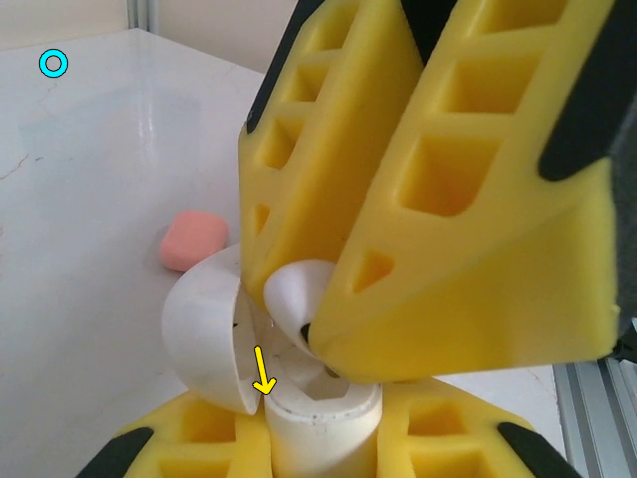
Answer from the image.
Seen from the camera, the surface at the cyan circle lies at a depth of 51cm.
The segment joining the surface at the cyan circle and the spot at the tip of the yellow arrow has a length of 62cm.
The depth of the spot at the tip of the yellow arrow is 6cm.
